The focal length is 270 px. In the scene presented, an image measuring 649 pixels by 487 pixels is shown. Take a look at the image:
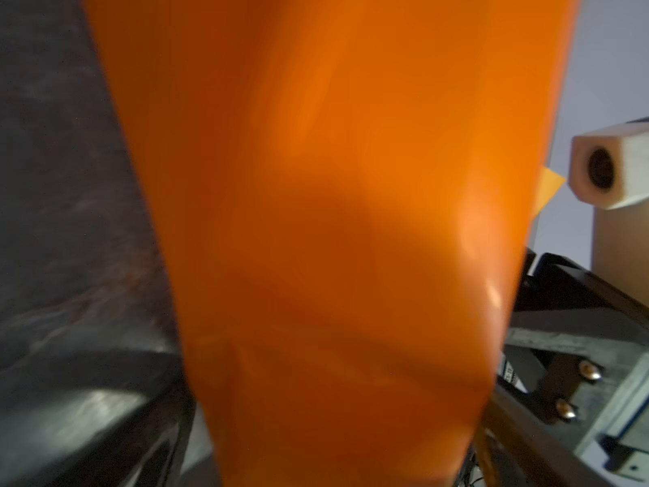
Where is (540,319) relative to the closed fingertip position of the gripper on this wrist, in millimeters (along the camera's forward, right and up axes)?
(28, 98, 18)

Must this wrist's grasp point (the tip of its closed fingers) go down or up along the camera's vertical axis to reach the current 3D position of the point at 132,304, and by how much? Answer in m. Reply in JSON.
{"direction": "up", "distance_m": 0.033}

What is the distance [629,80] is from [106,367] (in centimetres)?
75.9

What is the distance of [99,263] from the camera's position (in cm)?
7.5

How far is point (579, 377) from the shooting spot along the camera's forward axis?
0.395ft

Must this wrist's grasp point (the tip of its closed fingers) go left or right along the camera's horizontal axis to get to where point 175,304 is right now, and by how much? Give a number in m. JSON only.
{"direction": "left", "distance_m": 0.048}

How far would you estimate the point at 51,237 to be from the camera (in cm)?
6.7

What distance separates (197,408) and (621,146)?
19.6 centimetres

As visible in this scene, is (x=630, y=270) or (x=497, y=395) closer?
(x=497, y=395)

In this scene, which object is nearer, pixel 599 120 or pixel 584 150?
pixel 584 150

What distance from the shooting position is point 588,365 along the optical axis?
11.7 centimetres

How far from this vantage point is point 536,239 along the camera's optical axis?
57.3cm

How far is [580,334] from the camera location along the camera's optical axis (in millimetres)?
112

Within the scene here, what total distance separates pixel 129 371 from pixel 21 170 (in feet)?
0.189

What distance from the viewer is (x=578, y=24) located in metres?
0.486

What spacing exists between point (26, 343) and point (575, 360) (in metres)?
0.193

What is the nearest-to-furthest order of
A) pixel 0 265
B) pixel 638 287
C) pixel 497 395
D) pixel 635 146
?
1. pixel 0 265
2. pixel 497 395
3. pixel 635 146
4. pixel 638 287

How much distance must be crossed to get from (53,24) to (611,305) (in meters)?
0.213

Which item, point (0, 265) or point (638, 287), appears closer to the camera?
point (0, 265)

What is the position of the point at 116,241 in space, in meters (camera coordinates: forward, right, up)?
(0.076, -0.058, 0.000)

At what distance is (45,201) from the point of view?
65 millimetres

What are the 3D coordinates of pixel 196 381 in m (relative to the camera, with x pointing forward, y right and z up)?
(0.091, -0.042, -0.043)

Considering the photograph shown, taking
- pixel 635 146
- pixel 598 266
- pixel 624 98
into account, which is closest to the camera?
pixel 635 146

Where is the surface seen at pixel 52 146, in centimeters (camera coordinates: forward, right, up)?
(6.4, -6.5, 2.2)

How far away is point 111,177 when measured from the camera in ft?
0.239

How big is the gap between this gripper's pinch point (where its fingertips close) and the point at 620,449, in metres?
0.139

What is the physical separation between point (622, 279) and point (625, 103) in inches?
21.68
